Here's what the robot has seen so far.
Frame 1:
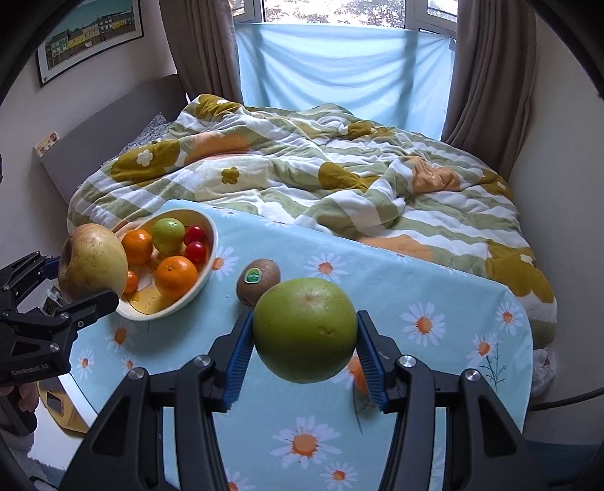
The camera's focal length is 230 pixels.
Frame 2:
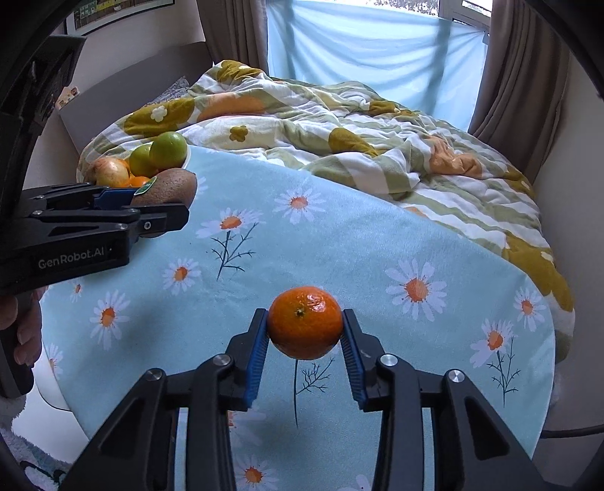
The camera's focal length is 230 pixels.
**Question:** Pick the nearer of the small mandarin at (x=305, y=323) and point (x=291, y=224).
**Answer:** The small mandarin at (x=305, y=323).

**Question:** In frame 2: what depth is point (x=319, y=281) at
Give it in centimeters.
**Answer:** Roughly 19.3 cm.

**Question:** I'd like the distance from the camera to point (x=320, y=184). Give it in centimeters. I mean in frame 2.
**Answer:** Roughly 26.3 cm.

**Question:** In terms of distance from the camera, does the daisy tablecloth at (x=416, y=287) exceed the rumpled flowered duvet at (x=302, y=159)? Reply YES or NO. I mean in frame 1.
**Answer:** NO.

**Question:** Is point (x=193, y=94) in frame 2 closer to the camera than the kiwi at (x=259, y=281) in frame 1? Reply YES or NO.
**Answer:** NO.

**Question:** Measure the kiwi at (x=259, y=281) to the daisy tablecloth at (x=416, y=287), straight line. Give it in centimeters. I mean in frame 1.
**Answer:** Roughly 20.0 cm.

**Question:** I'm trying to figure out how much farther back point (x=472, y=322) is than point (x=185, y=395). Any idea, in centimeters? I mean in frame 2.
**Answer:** Roughly 10.2 cm.

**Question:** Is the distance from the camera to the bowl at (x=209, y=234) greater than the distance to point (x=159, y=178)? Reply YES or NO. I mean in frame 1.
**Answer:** NO.

